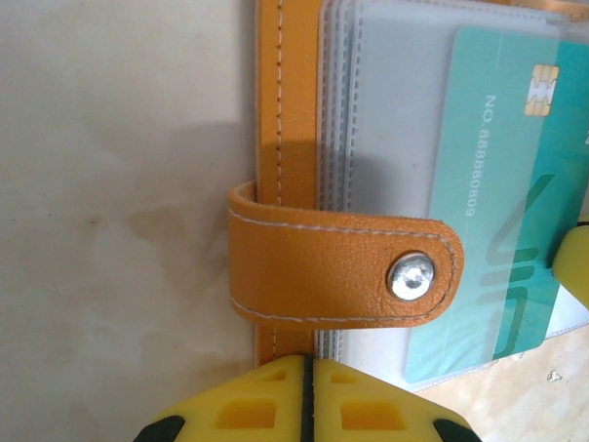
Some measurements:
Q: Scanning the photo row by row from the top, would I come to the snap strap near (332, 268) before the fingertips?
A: Yes
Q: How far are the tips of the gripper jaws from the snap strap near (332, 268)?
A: 3.8 centimeters
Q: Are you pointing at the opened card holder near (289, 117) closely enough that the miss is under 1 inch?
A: No
